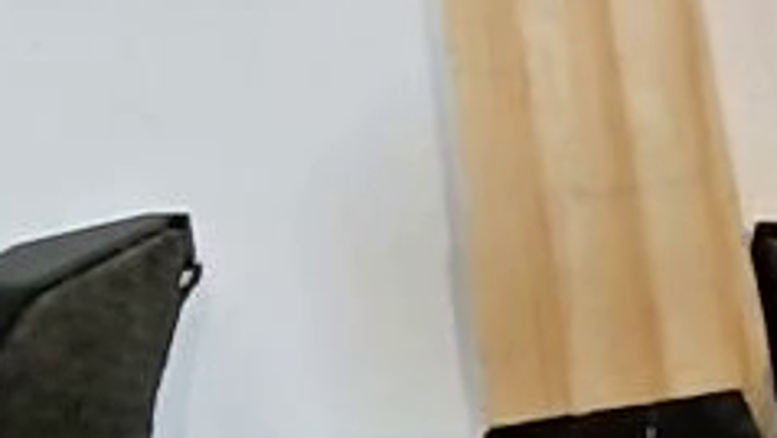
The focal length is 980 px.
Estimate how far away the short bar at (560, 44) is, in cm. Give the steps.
Actual size ≈ 2.5 cm
Endpoints: (445, 58), (701, 29)
Size in the image = √((701 - 445)² + (58 - 29)²) = 258 px
Depth = focal length · actual size / size in the image = 980 · 2.5 / 258 = 9.5 cm
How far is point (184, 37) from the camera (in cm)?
11.8
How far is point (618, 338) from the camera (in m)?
0.09
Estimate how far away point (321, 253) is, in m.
0.11
